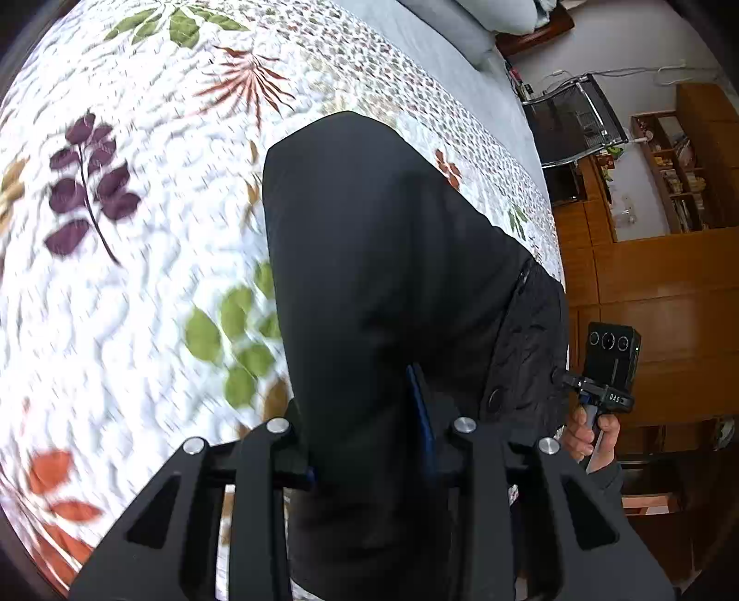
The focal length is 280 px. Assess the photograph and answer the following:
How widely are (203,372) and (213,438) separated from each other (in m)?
0.033

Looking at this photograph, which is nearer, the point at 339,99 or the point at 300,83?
the point at 300,83

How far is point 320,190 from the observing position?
0.106 metres

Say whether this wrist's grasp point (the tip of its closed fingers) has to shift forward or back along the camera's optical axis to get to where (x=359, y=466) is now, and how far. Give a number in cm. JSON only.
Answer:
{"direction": "back", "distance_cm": 4.1}

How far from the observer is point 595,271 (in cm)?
140.4

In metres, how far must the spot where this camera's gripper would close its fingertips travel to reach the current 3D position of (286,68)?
0.239

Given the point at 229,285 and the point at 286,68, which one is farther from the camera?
the point at 286,68

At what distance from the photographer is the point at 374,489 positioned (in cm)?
8.8

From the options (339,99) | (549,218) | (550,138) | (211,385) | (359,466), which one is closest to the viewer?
(359,466)

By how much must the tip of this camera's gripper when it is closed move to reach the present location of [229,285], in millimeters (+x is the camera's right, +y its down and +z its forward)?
(-70, -45, 0)

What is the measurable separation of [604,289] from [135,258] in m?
2.015

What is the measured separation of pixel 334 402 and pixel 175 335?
0.080 m

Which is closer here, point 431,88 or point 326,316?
point 326,316

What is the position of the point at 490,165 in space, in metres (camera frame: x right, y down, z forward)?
(0.207, -0.242, 0.423)

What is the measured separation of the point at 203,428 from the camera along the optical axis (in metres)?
0.110

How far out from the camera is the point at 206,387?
11.4 centimetres

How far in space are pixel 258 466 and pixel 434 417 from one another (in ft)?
0.172

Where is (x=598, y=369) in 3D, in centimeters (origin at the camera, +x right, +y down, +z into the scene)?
(30.9, 8.6, 28.9)

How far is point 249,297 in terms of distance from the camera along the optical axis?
0.455 ft

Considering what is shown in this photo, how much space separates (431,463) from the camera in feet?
0.214

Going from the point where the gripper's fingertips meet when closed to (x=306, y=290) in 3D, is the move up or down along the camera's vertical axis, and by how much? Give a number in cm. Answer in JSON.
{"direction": "up", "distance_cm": 4.0}

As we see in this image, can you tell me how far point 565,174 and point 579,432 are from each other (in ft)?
5.527

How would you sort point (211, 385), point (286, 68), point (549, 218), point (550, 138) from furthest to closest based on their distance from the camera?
point (550, 138), point (549, 218), point (286, 68), point (211, 385)

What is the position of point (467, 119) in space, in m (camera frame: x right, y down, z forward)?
(0.166, -0.321, 0.397)

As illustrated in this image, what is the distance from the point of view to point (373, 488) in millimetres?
88

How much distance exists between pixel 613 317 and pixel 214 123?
1.979 metres

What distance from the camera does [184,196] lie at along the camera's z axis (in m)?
0.114
